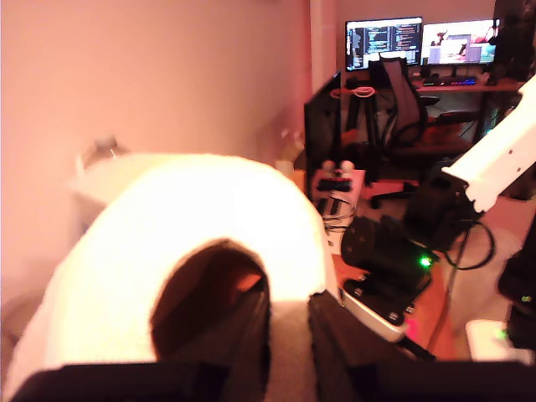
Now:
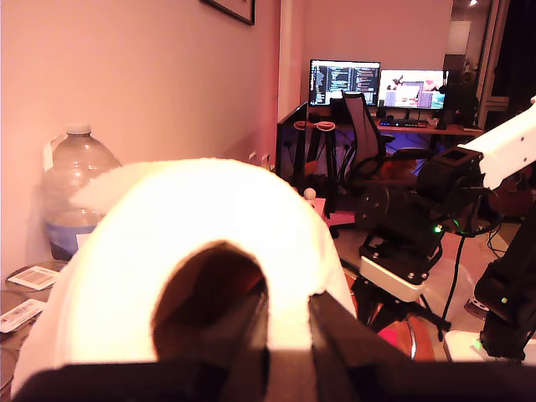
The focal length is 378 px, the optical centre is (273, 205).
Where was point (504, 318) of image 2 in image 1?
[527, 314]
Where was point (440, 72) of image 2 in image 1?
[490, 21]
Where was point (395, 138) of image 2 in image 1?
[440, 99]
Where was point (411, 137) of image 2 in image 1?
[459, 96]
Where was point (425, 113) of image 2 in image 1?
[473, 68]
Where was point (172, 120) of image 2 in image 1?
[199, 110]
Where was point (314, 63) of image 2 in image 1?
[349, 25]
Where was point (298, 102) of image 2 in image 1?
[335, 68]
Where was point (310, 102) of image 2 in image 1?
[347, 67]
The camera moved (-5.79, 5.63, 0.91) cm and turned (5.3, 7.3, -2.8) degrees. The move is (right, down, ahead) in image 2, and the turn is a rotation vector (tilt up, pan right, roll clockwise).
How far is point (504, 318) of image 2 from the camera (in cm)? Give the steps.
Match in image 1: (527, 314)
Lens distortion: small
With the camera's turn undone = (527, 314) rotated by (-5.3, -7.3, 2.8) degrees = (463, 354)
Disparity in x = 463 − 504 = -41 px
Pixels from centre = 463 − 273 = 190 px
Depth = (focal length × move right − pixels from centre × move ahead) ÷ disparity = (378 × (-5.79) − 190 × 0.91) ÷ (-41) = (-2188.62 − 172.9) ÷ (-41) = -2361.52 ÷ (-41) = 57.6 cm
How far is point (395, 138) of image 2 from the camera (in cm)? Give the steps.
Match in image 1: (440, 99)
Lens distortion: small
With the camera's turn undone = (440, 99) rotated by (-5.3, -7.3, 2.8) degrees = (386, 146)
Disparity in x = 386 − 395 = -9 px, too small to triangulate
Depth by eye ≈ 250.9 cm
